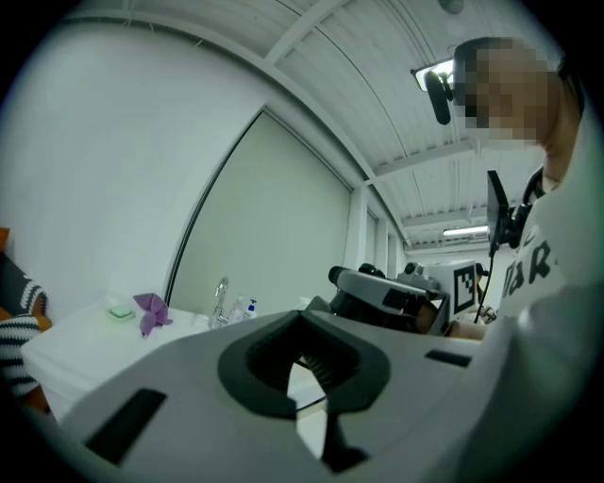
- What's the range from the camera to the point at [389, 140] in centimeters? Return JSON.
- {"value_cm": 139.1}
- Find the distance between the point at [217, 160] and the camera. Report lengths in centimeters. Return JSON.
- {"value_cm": 66.6}
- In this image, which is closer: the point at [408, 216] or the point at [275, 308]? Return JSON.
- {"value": "point at [275, 308]"}
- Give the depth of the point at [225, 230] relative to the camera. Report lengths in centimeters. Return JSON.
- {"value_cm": 83.5}
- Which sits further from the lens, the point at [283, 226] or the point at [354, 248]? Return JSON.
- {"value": "point at [354, 248]"}
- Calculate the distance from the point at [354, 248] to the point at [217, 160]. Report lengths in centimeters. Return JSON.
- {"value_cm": 159.4}
